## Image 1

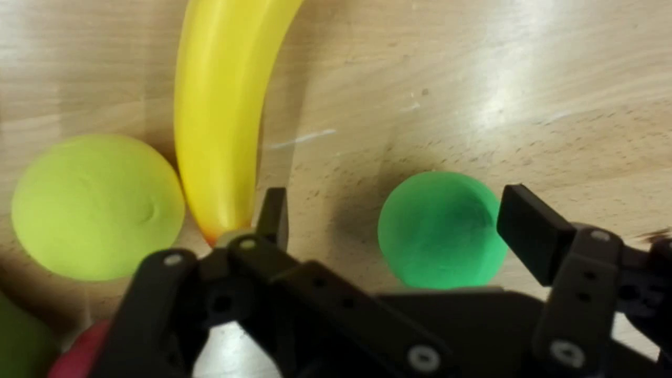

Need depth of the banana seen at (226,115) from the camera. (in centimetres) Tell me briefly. Depth: 14.2 cm.
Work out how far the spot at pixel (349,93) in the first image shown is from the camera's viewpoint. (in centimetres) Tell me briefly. It's about 18.7 cm away.
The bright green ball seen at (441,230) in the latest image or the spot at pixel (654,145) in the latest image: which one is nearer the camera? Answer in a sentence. The bright green ball seen at (441,230) in the latest image is the nearer one.
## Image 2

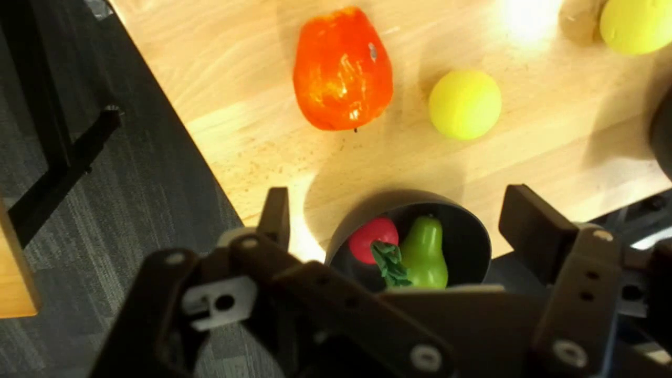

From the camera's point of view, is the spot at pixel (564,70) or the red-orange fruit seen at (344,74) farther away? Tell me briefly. The farther one is the spot at pixel (564,70).
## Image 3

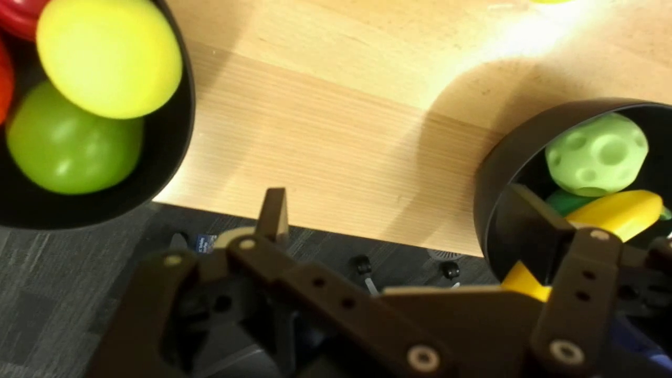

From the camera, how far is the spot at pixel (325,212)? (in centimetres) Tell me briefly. Somewhere near 31.4 cm.
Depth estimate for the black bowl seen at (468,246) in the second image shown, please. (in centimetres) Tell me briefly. 39.9 cm from the camera.
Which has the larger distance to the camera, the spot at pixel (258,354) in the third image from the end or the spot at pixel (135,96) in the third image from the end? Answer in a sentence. The spot at pixel (258,354) in the third image from the end is the farther one.
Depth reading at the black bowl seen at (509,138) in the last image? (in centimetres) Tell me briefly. 29.7 cm, roughly.
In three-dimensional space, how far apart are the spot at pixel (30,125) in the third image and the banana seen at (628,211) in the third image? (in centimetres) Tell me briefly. Looks like 38.0 cm.
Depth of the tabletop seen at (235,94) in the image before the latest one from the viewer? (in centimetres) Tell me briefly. It's roughly 31.7 cm from the lens.
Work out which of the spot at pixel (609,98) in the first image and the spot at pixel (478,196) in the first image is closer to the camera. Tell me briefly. The spot at pixel (478,196) in the first image.
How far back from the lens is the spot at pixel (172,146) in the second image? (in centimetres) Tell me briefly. The depth is 106.8 cm.
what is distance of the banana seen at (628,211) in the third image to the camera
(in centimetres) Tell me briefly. 27.4 cm, roughly.
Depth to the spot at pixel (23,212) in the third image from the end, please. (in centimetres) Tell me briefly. Approximately 14.0 cm.
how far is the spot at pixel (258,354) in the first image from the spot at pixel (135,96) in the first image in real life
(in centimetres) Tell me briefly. I get 16.0 cm.
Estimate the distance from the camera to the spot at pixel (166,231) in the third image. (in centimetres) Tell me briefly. The depth is 112.3 cm.
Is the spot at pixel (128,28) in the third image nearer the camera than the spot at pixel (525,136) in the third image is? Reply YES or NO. YES
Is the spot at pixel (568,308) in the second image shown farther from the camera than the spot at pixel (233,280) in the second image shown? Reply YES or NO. NO
